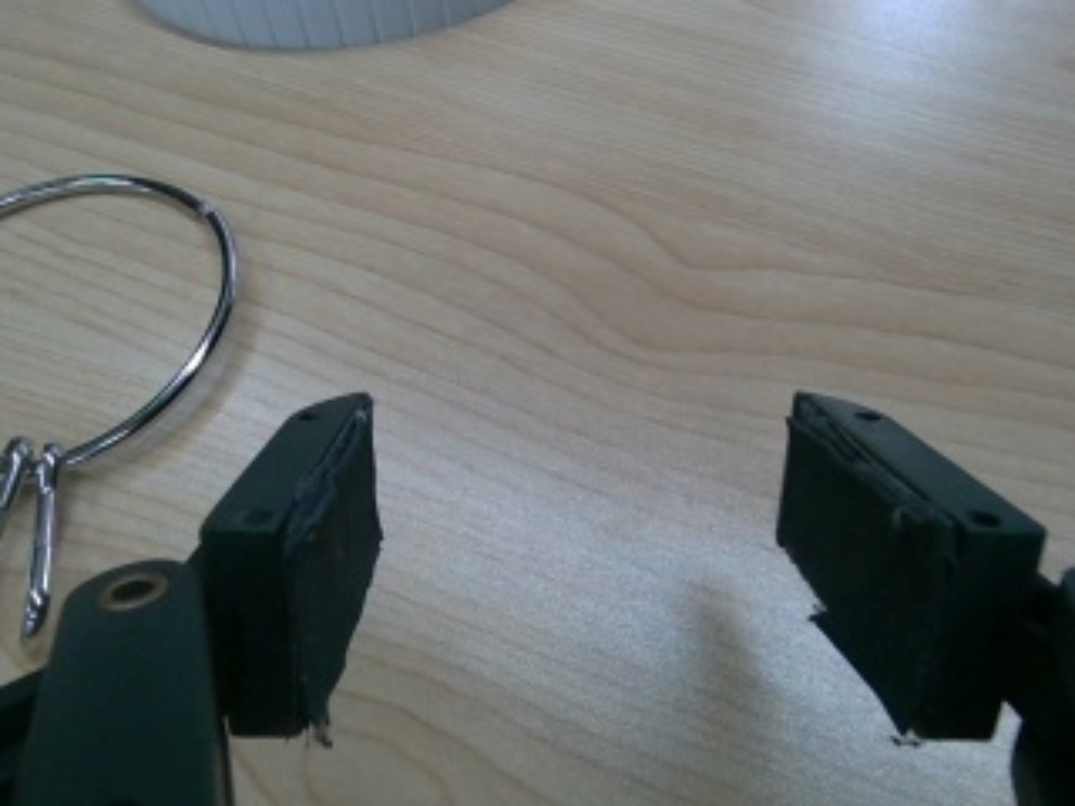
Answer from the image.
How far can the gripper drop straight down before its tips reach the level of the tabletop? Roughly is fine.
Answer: 3 cm
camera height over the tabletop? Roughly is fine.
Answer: 13 cm
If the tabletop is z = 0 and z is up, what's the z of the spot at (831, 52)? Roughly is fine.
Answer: 0 cm
